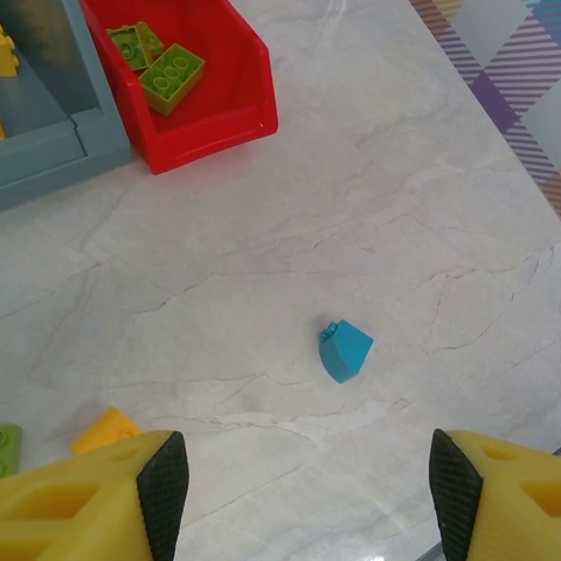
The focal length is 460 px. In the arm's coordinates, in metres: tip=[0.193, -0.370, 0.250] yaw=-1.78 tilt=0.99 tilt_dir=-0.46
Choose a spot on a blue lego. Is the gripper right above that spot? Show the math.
Blue lego: pixel (344, 344)
Going straight down, the gripper lands at: (176, 503)
Error right in the picture ~ 0.101 m
Error up in the picture ~ 0.103 m
Picture right, in the arm's axes = (cos(yaw), sin(yaw)) = (cos(-1.78), sin(-1.78)) = (-0.208, -0.978)
Picture up, in the arm's axes = (-sin(yaw), cos(yaw)) = (0.978, -0.208)
Move = error right * picture right + error up * picture up = 0.101 * (-0.208, -0.978) + 0.103 * (0.978, -0.208) = (0.080, -0.120) m
Goal = tip + move = (0.193, -0.370) + (0.080, -0.120) = (0.273, -0.490) m
Distance to move = sqrt(0.080**2 + (-0.120)**2) = 0.144 m
Lined up (within 0.02 m)? 0.144 >= 0.02, so no
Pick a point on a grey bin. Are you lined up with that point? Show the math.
Grey bin: pixel (56, 110)
Going straight down, the gripper lands at: (176, 503)
Error right in the picture ~ -0.131 m
Error up in the picture ~ 0.281 m
Picture right, in the arm's axes = (cos(yaw), sin(yaw)) = (cos(-1.78), sin(-1.78)) = (-0.208, -0.978)
Picture up, in the arm's axes = (-sin(yaw), cos(yaw)) = (0.978, -0.208)
Move = error right * picture right + error up * picture up = -0.131 * (-0.208, -0.978) + 0.281 * (0.978, -0.208) = (0.302, 0.070) m
Goal = tip + move = (0.193, -0.370) + (0.302, 0.070) = (0.495, -0.300) m
Distance to move = sqrt(0.302**2 + 0.070**2) = 0.310 m
Lined up (within 0.02 m)? 0.310 >= 0.02, so no
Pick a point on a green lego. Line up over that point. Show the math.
Green lego: pixel (175, 73)
Going straight down, the gripper lands at: (176, 503)
Error right in the picture ~ -0.046 m
Error up in the picture ~ 0.334 m
Picture right, in the arm's axes = (cos(yaw), sin(yaw)) = (cos(-1.78), sin(-1.78)) = (-0.208, -0.978)
Picture up, in the arm's axes = (-sin(yaw), cos(yaw)) = (0.978, -0.208)
Move = error right * picture right + error up * picture up = -0.046 * (-0.208, -0.978) + 0.334 * (0.978, -0.208) = (0.336, -0.024) m
Goal = tip + move = (0.193, -0.370) + (0.336, -0.024) = (0.529, -0.394) m
Distance to move = sqrt(0.336**2 + (-0.024)**2) = 0.337 m
Already lined up (within 0.02 m)? 0.337 >= 0.02, so no
